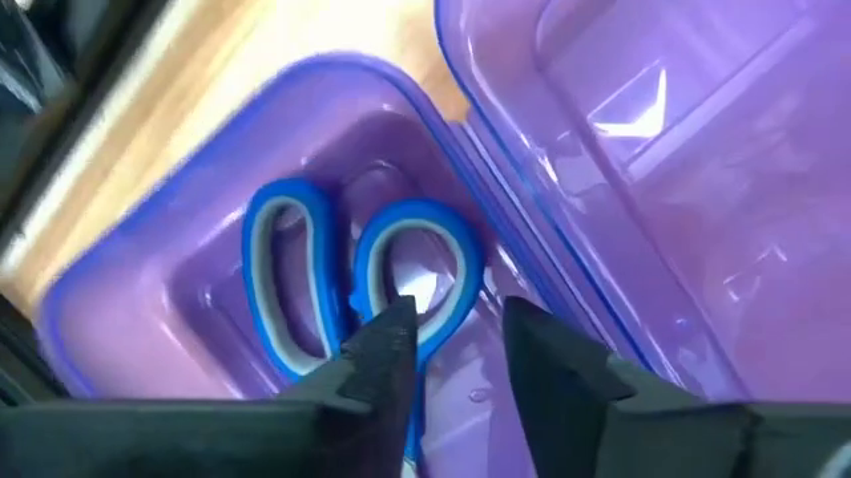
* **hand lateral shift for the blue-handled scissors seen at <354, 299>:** Left by 3.3 centimetres
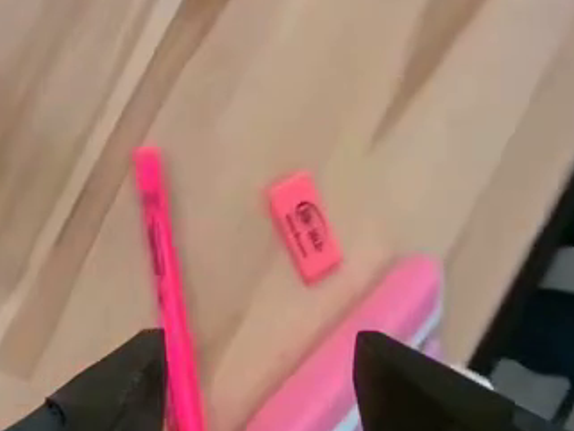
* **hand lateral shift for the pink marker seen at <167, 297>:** Left by 3.1 centimetres
